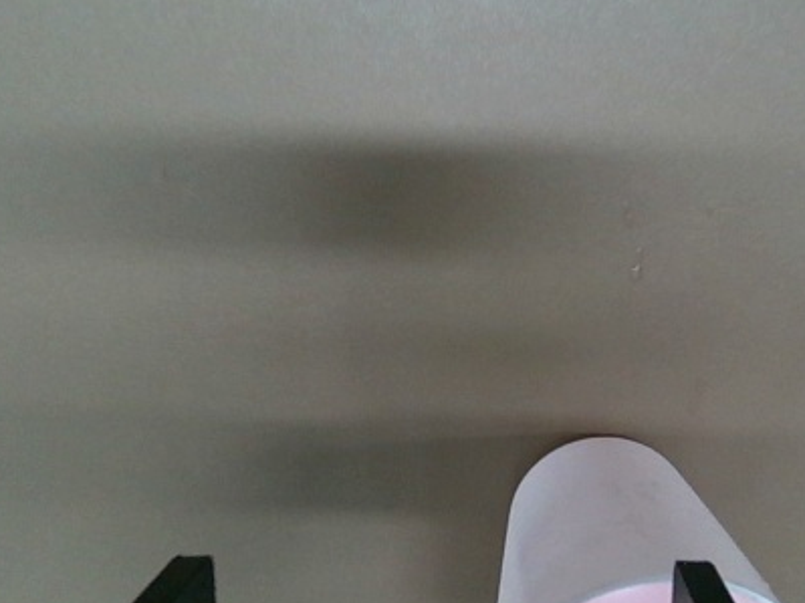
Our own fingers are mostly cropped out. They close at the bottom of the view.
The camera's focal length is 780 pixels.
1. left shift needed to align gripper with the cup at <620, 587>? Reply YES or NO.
NO
